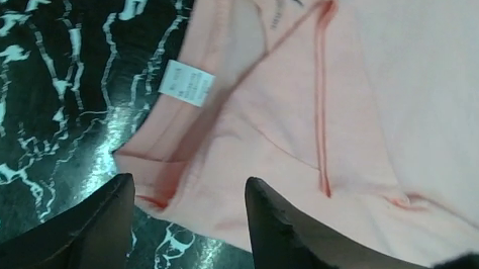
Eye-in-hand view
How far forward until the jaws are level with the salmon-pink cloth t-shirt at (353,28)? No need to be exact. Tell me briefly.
209 millimeters more.
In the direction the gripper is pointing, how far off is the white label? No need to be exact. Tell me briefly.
Approx. 131 millimeters.
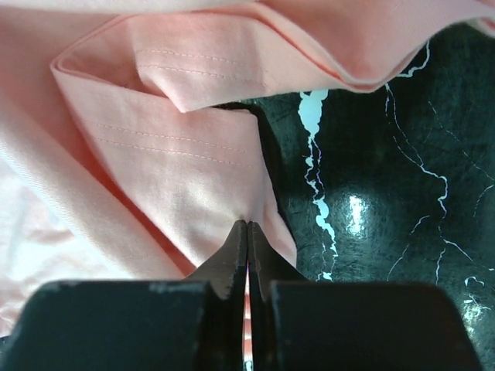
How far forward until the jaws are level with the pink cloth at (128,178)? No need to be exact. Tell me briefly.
13 millimeters more.
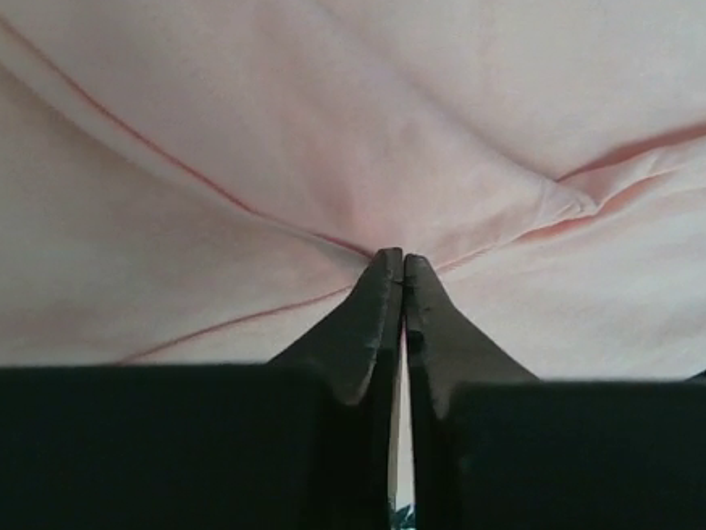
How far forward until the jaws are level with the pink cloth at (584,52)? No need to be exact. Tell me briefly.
84 millimeters more.
